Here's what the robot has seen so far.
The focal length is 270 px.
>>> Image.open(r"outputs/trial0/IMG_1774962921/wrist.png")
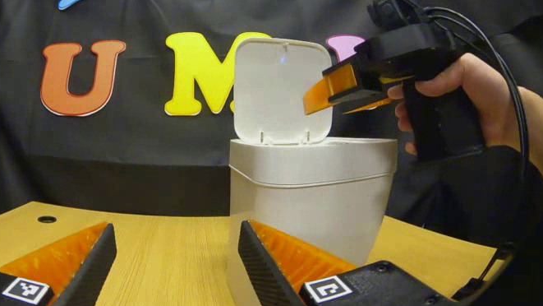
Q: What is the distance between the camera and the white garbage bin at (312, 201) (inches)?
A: approx. 10.9 in
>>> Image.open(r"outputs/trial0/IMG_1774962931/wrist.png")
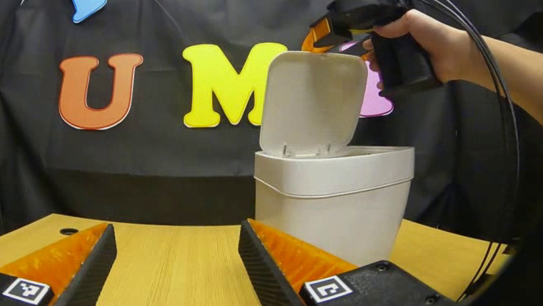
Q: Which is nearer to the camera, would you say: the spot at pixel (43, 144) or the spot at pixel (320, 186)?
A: the spot at pixel (320, 186)
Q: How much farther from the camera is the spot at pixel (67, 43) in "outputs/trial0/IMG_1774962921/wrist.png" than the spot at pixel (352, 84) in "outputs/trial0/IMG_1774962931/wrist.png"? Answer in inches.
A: 5.6 in
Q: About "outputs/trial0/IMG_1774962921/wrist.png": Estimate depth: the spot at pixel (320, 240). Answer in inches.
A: approx. 11.6 in
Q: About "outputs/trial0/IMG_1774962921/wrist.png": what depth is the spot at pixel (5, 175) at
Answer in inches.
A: approx. 20.1 in
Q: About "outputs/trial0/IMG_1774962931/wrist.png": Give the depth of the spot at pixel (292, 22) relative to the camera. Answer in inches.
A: approx. 32.8 in
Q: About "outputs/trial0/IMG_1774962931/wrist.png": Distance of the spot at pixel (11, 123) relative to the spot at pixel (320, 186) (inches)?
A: approx. 35.1 in
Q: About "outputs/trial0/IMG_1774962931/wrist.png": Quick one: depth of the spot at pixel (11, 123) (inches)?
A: approx. 20.3 in
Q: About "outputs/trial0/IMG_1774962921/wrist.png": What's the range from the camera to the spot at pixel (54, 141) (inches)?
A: approx. 22.8 in
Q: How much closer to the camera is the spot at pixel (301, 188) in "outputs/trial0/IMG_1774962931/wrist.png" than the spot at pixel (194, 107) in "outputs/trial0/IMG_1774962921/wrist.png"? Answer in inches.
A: 17.8 in
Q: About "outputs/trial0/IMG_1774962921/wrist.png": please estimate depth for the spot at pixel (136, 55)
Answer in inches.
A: approx. 26.4 in
